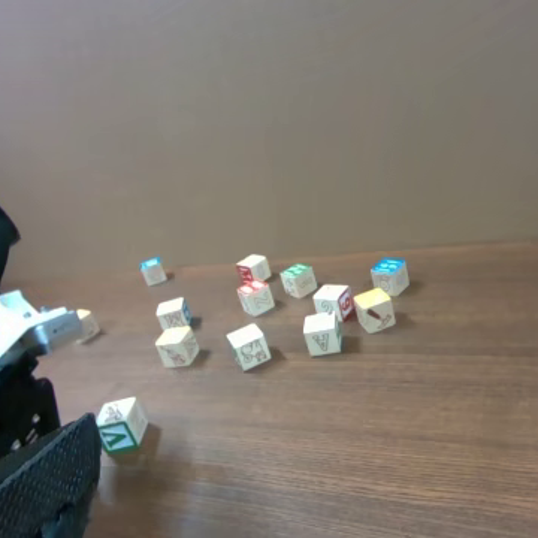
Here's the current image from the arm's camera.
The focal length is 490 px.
The small wooden cube near (121, 417) is positioned to the gripper's left.
The along-axis distance from the fingertips to the small wooden cube near (121, 417) works out to 22.9 cm.
